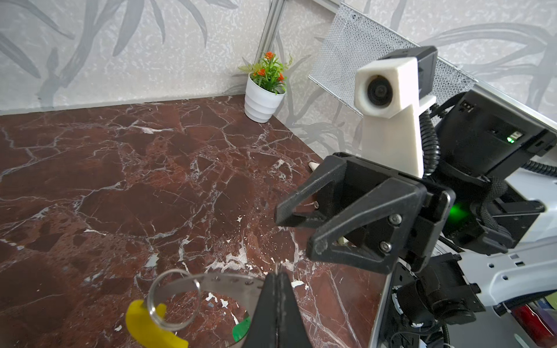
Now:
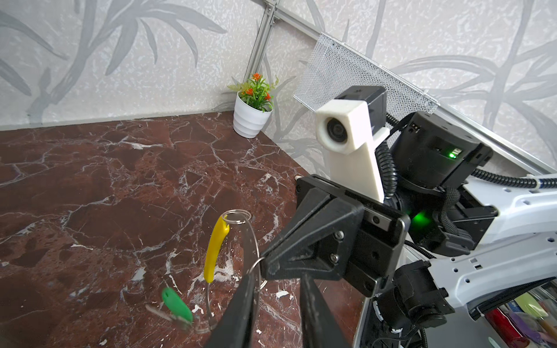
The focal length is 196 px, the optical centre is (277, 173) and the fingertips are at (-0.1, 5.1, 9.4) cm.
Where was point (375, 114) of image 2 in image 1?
[424, 75]
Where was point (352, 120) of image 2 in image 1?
[400, 75]
